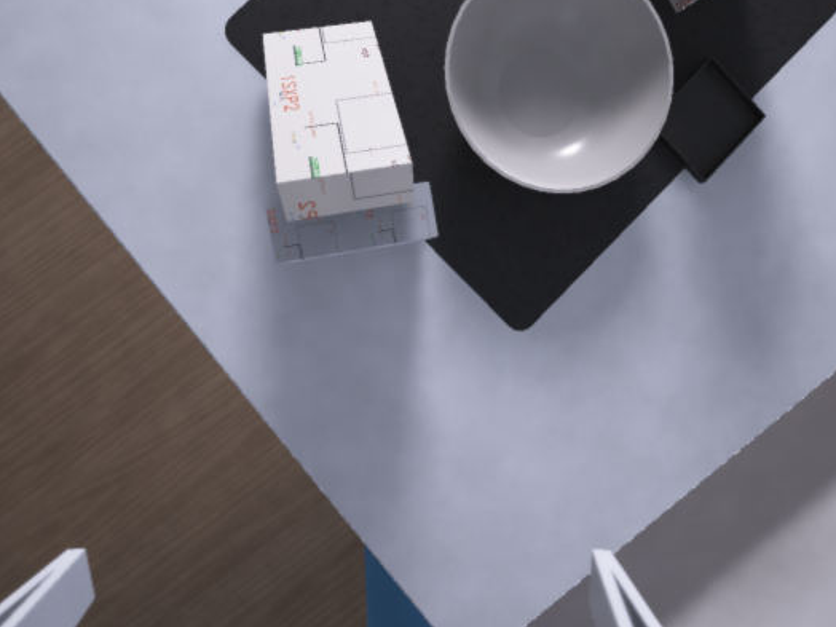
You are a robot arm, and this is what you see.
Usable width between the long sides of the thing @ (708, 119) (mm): 69
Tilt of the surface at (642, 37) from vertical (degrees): 24
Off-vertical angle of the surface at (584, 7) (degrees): 37
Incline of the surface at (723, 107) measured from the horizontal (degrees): 0
